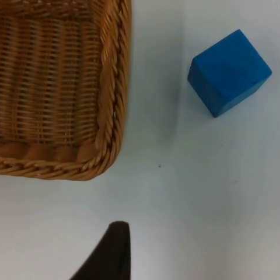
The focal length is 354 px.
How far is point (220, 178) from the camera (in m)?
0.342
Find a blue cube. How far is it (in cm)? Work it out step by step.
Position in the image: (228, 71)
Edges: (197, 93), (258, 52)
Apparent size = √((258 − 197)² + (93 − 52)²) = 73 px
Physical size ≈ 6.7 cm
Distance = focal length × physical size ÷ apparent size = 354 × 6.7 ÷ 73 = 32.5 cm
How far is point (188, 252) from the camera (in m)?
0.331
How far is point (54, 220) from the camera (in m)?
0.337
